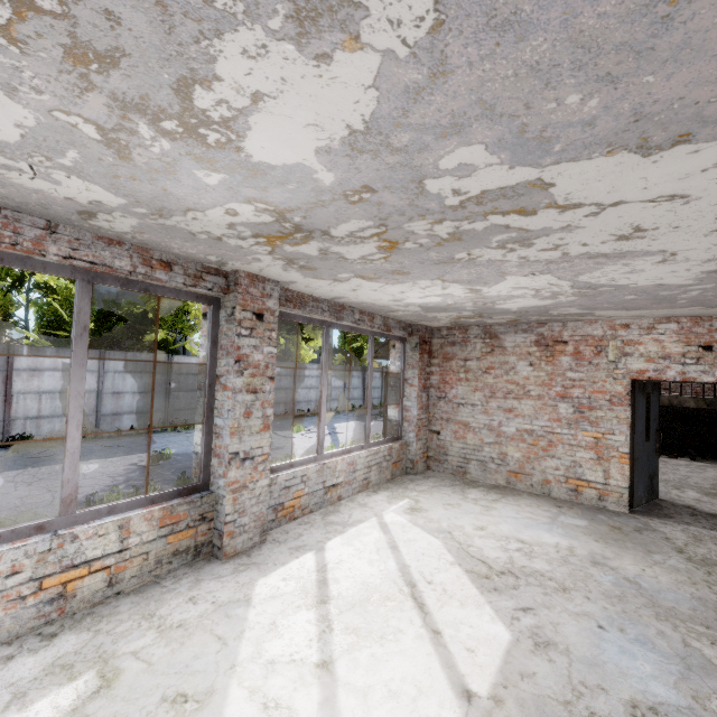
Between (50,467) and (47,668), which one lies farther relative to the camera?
(50,467)

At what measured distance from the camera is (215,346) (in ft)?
13.5

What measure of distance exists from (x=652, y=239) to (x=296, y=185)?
2.61 meters

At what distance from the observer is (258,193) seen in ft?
7.31

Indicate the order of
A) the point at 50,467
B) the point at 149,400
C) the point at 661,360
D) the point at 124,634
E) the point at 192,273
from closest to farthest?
the point at 124,634 < the point at 192,273 < the point at 661,360 < the point at 50,467 < the point at 149,400

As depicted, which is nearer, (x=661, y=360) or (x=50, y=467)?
(x=661, y=360)

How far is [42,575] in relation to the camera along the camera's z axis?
2.81 meters

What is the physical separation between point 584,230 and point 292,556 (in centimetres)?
422

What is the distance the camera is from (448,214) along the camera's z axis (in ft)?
7.89

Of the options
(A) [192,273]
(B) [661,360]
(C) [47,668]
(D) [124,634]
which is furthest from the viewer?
(B) [661,360]

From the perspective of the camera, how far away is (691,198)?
2062 millimetres

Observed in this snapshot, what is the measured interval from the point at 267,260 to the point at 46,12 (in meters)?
2.51

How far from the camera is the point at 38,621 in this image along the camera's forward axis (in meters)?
2.80

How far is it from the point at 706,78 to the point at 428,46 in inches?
39.0

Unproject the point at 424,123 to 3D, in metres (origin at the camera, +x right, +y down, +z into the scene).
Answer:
(0.28, -1.01, 1.54)

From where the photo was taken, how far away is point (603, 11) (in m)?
1.04

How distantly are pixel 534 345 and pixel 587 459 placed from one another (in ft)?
7.19

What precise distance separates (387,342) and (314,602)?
262 inches

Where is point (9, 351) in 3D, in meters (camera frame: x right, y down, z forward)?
(-13.07, -0.27, 13.43)

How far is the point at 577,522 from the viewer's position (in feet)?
17.7

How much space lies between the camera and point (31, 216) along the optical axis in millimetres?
2730

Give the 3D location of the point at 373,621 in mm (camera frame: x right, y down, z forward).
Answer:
(129, 2246, 3064)

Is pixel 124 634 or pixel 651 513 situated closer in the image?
pixel 124 634
